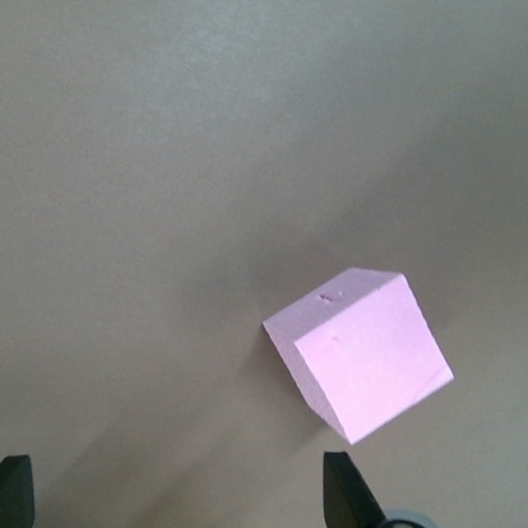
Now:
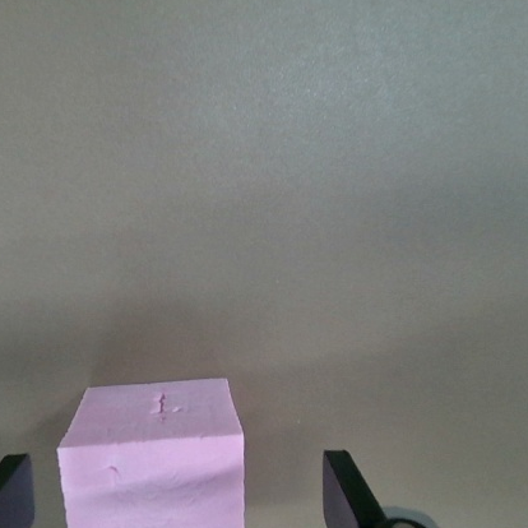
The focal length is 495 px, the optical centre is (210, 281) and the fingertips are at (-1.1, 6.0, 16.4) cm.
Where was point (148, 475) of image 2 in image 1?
[357, 332]
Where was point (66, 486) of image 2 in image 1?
[311, 365]
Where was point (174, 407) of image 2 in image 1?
[337, 293]
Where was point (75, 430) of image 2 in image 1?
[290, 334]
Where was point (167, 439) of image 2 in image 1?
[357, 302]
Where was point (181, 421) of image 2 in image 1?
[353, 293]
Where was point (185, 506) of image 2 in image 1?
[390, 340]
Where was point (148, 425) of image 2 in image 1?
[335, 305]
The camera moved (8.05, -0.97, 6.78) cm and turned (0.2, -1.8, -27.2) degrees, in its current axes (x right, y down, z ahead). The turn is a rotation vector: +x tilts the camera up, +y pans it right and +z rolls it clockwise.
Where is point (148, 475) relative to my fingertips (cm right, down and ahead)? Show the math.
Match in image 1: (357, 332)
Lens distortion: small
Corrected for the turn = (357, 332) rotated by (-0.2, 1.8, 27.2) degrees = (333, 400)
Shift in x = 333 − 148 = 185 px
Pixels from centre = 333 − 210 = 123 px
Depth = (focal length × move right − pixels from centre × move ahead) / shift = (495 × 8.05 − 123 × 6.78) / 185 = (3984.75 − 833.94) / 185 = 3150.81 / 185 = 17.0 cm
Right of the camera = (x − centre x) × depth / focal length = (148 − 210) × 17.0 / 495 = -2.1 cm
Down from the camera = (y − centre y) × depth / focal length = (475 − 281) × 17.0 / 495 = 6.7 cm
Offset = (right, down, depth) − fingertips = (-2.1, 6.7, 17.0) − (-1.1, 6.0, 16.4) = (-1.0, 0.7, 0.6) cm
Between the fingers? maybe
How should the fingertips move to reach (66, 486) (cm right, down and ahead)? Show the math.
Match in image 1: (311, 365)
Lens distortion: small
Corrected for the turn = (311, 365) rotated by (-0.2, 1.8, 27.2) degrees = (276, 408)
Shift in x = 276 − 66 = 210 px
Pixels from centre = 276 − 210 = 66 px
Depth = (focal length × move right − pixels from centre × move ahead) / shift = (495 × 8.05 − 66 × 6.78) / 210 = (3984.75 − 447.48) / 210 = 3537.27 / 210 = 16.8 cm
Right of the camera = (x − centre x) × depth / focal length = (66 − 210) × 16.8 / 495 = -4.9 cm
Down from the camera = (y − centre y) × depth / focal length = (486 − 281) × 16.8 / 495 = 7.0 cm
Offset = (right, down, depth) − fingertips = (-4.9, 7.0, 16.8) − (-1.1, 6.0, 16.4) = (-3.8, 1.0, 0.4) cm
Between the fingers? maybe
